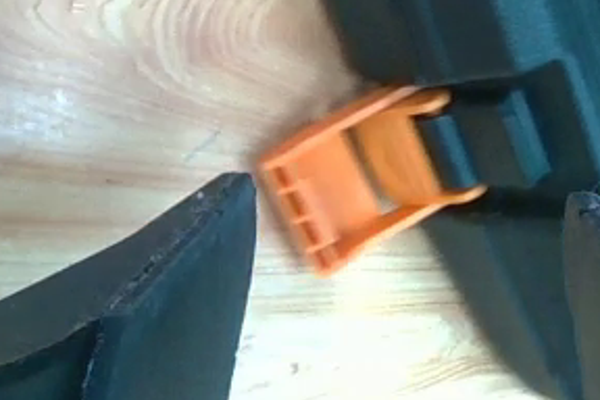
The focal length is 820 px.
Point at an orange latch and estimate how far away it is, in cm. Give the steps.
Location: (317, 173)
Endpoints: (341, 108), (404, 228)
Size in pixels = √((404 − 341)² + (228 − 108)²) = 136 px
True size ≈ 3.8 cm
Depth = focal length × true size / size in pixels = 820 × 3.8 / 136 = 22.9 cm
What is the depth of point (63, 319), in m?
0.082
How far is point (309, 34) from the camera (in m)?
0.219
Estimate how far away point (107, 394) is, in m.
0.080
